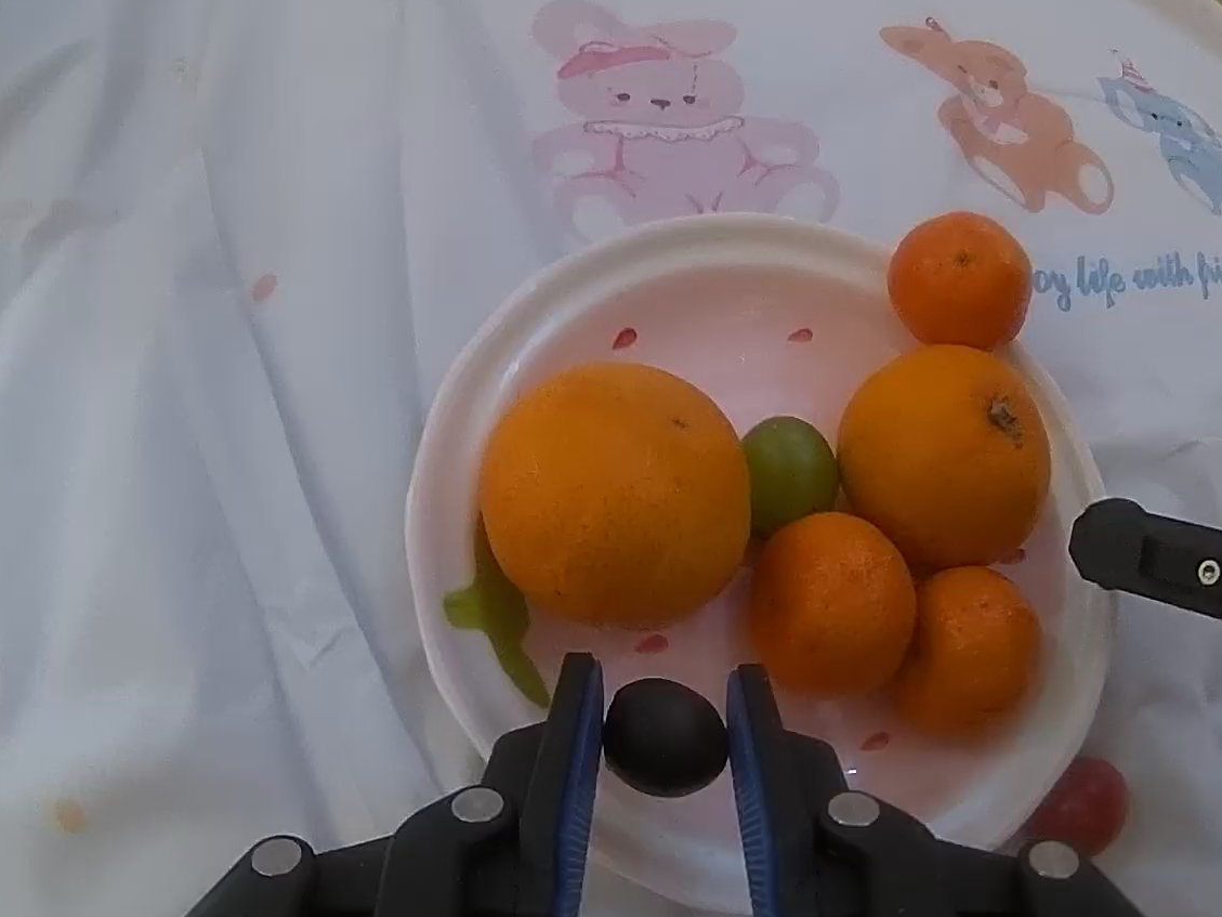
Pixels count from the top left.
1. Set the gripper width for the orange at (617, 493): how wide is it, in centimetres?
Somewhere near 6.1 centimetres.
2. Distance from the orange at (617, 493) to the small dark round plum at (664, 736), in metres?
About 0.049 metres apart.
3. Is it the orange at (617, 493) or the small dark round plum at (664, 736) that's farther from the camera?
That's the orange.
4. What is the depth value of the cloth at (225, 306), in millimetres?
That's 175 millimetres.
